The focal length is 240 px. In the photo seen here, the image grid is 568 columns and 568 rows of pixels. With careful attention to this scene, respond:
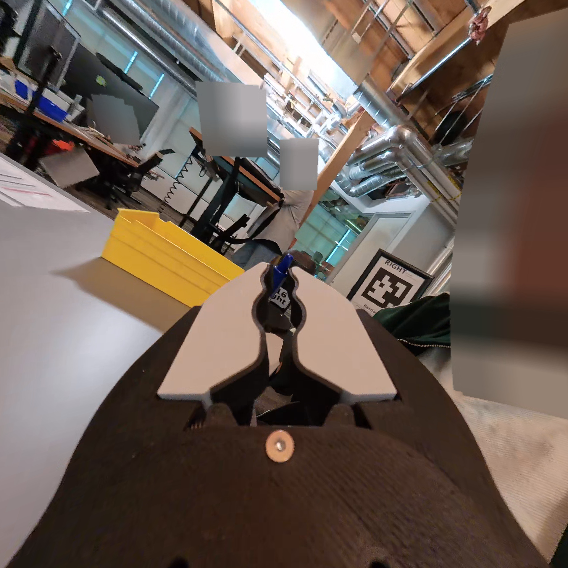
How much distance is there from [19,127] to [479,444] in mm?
2033

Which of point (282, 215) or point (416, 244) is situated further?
point (416, 244)

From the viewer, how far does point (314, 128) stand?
155.02 inches

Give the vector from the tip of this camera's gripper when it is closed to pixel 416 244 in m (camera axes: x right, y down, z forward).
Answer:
(1.772, -0.519, 3.043)

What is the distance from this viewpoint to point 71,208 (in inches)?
22.72

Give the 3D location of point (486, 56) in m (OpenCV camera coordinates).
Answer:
(1.858, -2.089, 2.184)

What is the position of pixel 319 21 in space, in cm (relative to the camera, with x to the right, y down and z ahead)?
(31.6, -230.4, 209.4)

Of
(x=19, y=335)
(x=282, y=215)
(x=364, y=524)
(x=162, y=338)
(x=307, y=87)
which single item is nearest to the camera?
(x=364, y=524)

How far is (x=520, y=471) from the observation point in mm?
213

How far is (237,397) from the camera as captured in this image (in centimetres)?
6.8

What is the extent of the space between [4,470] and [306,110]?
5.133 metres

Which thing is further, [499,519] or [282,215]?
[282,215]

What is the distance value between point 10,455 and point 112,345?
0.142 metres

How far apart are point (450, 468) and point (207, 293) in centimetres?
50.0

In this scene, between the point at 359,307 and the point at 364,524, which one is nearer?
the point at 364,524

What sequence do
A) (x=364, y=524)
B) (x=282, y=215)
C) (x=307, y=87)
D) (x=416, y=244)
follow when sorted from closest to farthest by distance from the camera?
(x=364, y=524) < (x=282, y=215) < (x=416, y=244) < (x=307, y=87)

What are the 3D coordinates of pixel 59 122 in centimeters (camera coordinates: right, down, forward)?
(-202.5, -145.9, 215.0)

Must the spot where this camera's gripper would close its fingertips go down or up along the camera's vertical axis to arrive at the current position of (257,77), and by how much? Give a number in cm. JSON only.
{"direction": "up", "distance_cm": 345.2}

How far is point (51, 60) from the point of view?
112.5 cm

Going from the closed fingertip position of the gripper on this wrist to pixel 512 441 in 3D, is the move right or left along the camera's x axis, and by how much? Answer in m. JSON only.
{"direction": "right", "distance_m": 0.222}

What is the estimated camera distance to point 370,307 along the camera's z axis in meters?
1.038

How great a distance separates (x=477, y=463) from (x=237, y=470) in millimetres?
50

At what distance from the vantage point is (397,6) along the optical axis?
7.520 ft

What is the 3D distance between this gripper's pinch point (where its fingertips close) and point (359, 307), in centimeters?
97.6

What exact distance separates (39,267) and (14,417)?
24.1cm

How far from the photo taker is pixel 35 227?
0.415m

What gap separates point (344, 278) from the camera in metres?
4.048
